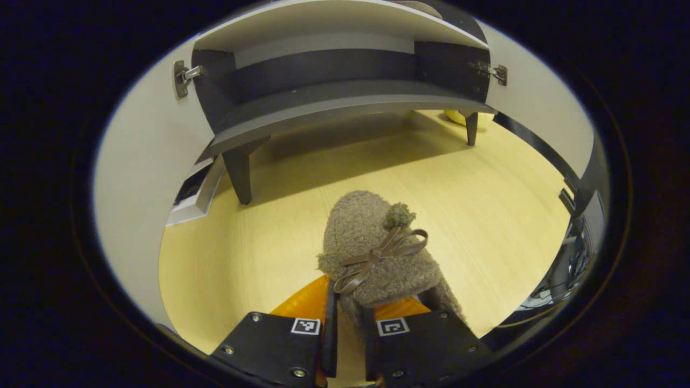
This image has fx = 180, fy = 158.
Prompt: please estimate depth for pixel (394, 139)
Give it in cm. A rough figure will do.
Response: Pixel (394, 139) sits about 32 cm away.

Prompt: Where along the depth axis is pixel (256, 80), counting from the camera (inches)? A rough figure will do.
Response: The camera is 10 in from pixel (256, 80).

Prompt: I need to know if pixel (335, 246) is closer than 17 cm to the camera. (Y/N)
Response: Y

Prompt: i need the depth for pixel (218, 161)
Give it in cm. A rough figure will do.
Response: The depth is 27 cm.

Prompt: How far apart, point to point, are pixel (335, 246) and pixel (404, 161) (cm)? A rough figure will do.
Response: Around 21 cm.

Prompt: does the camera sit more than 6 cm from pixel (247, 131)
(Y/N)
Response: Y

